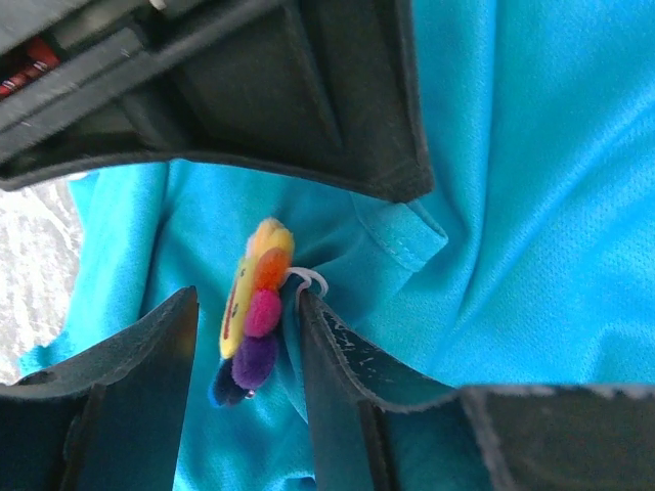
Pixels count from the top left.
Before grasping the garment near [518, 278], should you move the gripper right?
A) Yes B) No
A) Yes
